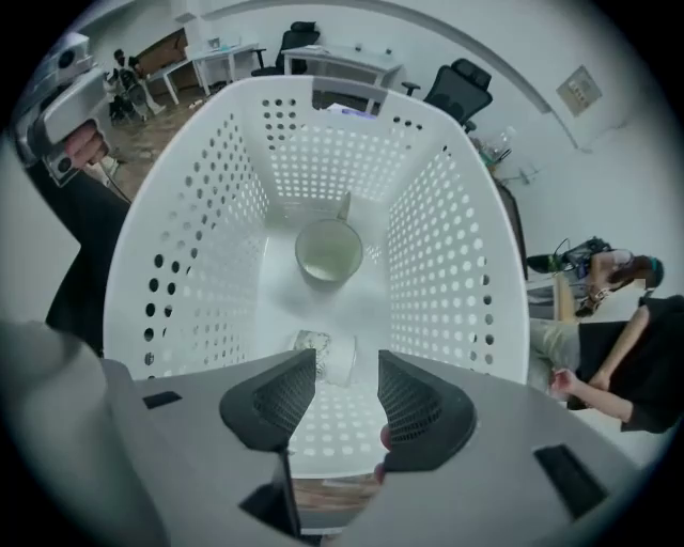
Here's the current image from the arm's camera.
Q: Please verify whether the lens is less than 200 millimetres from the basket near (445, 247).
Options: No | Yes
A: Yes
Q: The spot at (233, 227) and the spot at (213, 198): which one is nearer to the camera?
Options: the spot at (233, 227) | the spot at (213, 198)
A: the spot at (213, 198)
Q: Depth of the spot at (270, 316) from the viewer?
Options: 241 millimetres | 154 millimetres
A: 241 millimetres
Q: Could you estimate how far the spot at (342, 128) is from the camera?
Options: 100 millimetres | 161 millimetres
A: 161 millimetres
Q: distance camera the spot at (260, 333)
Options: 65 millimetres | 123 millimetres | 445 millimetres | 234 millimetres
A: 234 millimetres
